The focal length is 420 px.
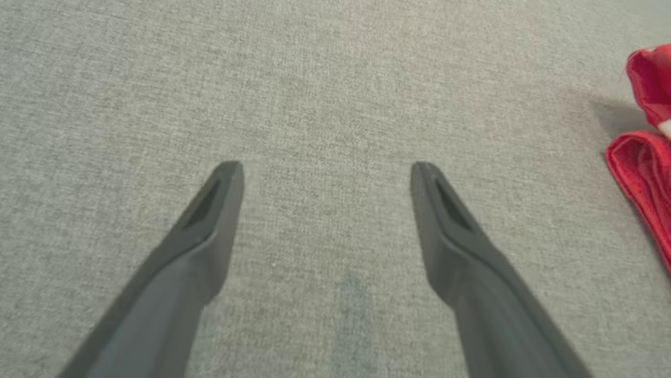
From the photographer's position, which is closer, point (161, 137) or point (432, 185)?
point (432, 185)

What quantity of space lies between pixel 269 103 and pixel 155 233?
0.217 ft

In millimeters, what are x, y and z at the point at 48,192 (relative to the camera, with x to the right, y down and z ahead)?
(-87, 1, 122)

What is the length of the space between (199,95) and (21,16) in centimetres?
7.9

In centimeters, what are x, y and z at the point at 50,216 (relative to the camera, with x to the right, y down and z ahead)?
(-8.5, 0.8, 11.9)

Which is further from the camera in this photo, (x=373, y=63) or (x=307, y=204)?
(x=373, y=63)

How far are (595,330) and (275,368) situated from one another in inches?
4.55

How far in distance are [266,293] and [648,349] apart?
14.2cm

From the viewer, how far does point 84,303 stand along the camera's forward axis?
11.3 cm

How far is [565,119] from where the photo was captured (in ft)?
0.680

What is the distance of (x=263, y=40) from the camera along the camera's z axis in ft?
0.586

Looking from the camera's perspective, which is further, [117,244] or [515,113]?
[515,113]

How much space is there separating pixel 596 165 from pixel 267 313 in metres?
0.165

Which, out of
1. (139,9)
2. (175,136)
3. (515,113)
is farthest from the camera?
(515,113)

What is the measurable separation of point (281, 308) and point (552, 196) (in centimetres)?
12.3

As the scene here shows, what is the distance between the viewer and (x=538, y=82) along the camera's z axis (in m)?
0.219

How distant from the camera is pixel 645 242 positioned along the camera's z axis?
181 millimetres

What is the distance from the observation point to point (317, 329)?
12.9 centimetres

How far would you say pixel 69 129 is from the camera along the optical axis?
13.3 cm

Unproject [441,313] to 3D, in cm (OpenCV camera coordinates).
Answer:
(3.5, 4.1, 14.2)

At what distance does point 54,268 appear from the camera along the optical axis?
0.374 ft

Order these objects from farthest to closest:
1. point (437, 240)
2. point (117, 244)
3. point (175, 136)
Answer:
1. point (175, 136)
2. point (117, 244)
3. point (437, 240)

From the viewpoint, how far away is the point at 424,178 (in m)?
0.096
